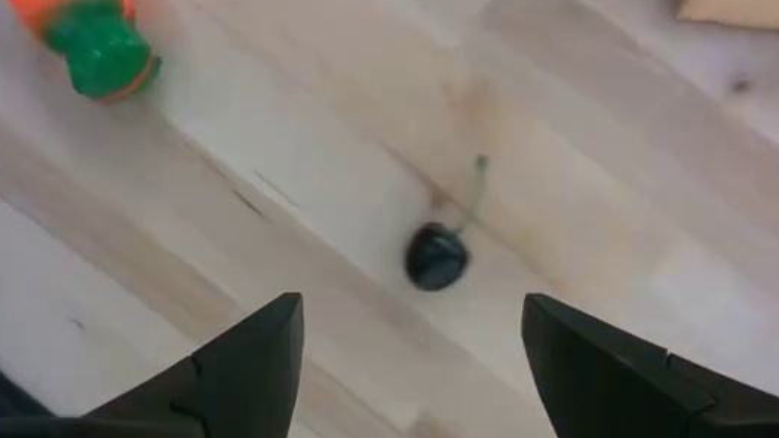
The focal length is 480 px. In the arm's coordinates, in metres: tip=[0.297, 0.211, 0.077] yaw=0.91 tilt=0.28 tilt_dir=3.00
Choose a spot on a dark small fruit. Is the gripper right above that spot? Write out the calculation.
Dark small fruit: at (436, 253)
Spot straight below the gripper: (434, 259)
Gap right in the image ≈ 0.000 m
Gap up in the image ≈ 0.003 m
Image right, in the arm's axes = (cos(yaw), sin(yaw)) = (cos(0.91), sin(0.91)) = (0.614, 0.790)
Image up, in the arm's axes = (-sin(yaw), cos(yaw)) = (-0.790, 0.614)
Move = gap right × image right + gap up × image up = 0.000 × (0.614, 0.790) + 0.003 × (-0.790, 0.614) = (-0.002, 0.002) m
New position = tip + move = (0.297, 0.211) + (-0.002, 0.002) = (0.295, 0.213) m
Distance to move = √((-0.002)² + 0.002²) = 0.003 m
Lined up (within 0.02 m)? 0.003 < 0.02, so yes
